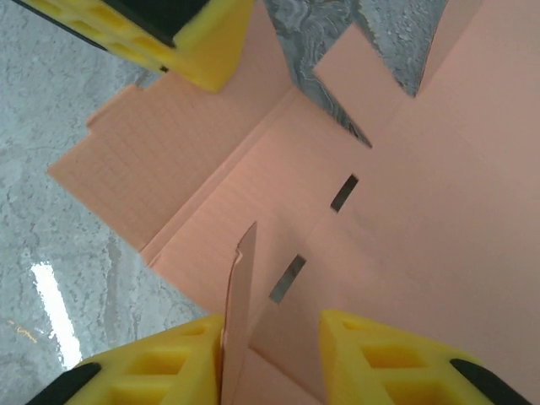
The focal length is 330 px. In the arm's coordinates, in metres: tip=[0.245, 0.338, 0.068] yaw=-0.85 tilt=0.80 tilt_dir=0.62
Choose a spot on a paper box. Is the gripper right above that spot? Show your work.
Paper box: pixel (422, 194)
Where the gripper would land: (267, 327)
Error right in the image ≈ 0.074 m
Error up in the image ≈ 0.056 m
Image right, in the arm's axes = (cos(yaw), sin(yaw)) = (cos(-0.85), sin(-0.85)) = (0.660, -0.751)
Image up, in the arm's axes = (-sin(yaw), cos(yaw)) = (0.751, 0.660)
Move = error right * image right + error up * image up = 0.074 * (0.660, -0.751) + 0.056 * (0.751, 0.660) = (0.091, -0.019) m
Target = tip + move = (0.245, 0.338) + (0.091, -0.019) = (0.336, 0.319) m
Length of the move = sqrt(0.091^2 + (-0.019)^2) = 0.093 m
Lined up (within 0.02 m)? 0.093 >= 0.02, so no
